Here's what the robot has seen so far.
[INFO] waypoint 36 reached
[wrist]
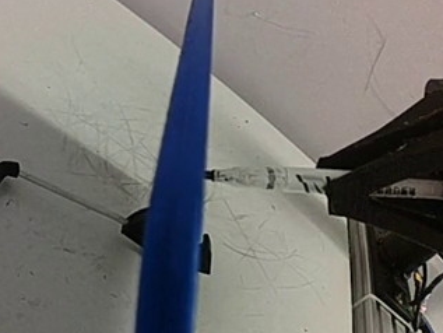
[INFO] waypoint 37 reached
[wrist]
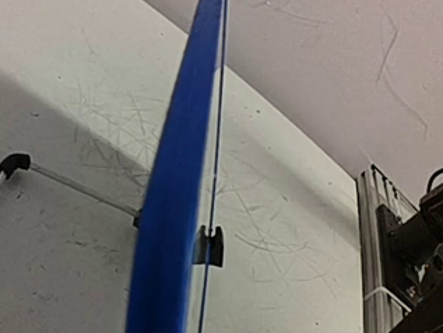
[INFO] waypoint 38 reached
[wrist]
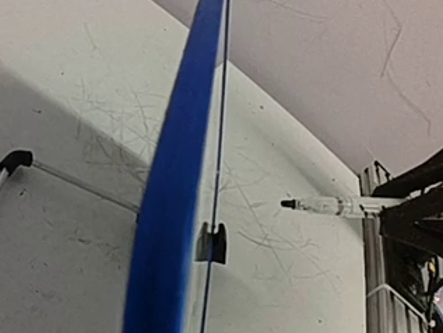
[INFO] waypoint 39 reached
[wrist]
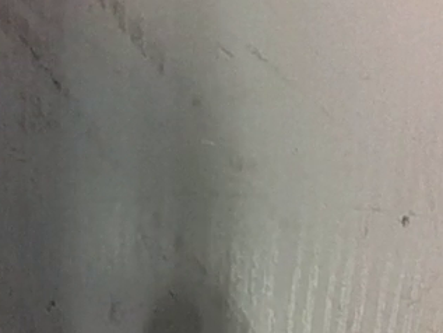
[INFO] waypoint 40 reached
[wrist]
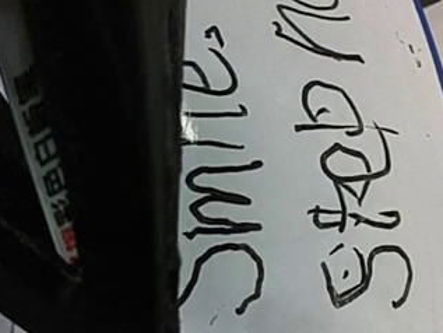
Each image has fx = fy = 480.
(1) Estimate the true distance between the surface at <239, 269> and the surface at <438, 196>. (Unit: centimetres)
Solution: 11.8 cm.
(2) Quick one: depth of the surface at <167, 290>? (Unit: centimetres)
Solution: 6.4 cm.
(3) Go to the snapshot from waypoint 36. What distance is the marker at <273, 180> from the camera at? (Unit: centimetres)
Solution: 18.7 cm.
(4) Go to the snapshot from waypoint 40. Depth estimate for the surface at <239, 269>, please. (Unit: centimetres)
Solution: 18.8 cm.
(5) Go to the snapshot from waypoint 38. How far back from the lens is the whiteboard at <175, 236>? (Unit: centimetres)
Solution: 4.5 cm.
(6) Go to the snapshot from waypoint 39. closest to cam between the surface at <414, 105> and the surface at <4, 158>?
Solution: The surface at <4, 158>.
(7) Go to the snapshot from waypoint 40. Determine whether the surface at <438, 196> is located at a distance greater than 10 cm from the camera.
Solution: Yes.
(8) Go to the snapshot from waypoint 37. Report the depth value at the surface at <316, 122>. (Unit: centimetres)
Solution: 75.3 cm.
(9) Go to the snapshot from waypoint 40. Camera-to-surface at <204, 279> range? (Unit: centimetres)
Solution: 18.2 cm.
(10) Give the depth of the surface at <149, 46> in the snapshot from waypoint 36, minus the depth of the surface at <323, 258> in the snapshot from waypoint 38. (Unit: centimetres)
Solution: 14.9 cm.
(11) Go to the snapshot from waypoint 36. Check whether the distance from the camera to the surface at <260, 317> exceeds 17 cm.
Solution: Yes.
